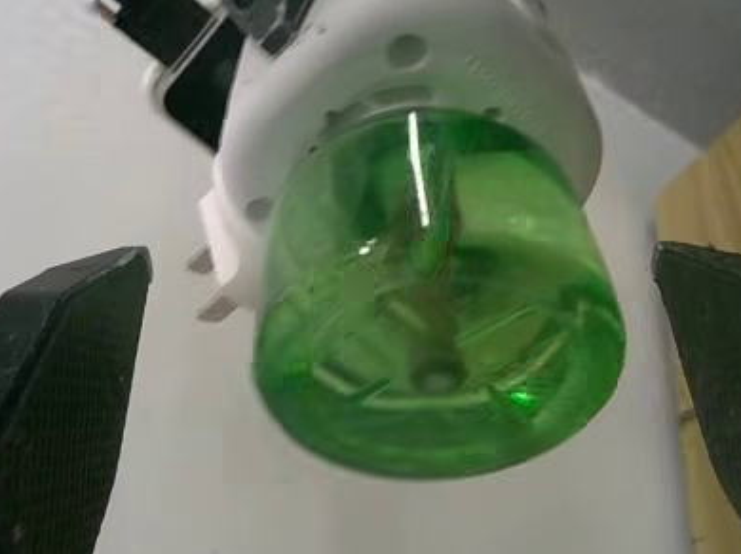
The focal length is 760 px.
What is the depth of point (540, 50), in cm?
11.1
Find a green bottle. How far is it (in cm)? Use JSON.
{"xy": [443, 338], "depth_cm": 9.1}
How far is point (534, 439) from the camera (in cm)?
9.8
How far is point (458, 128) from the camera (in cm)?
10.1
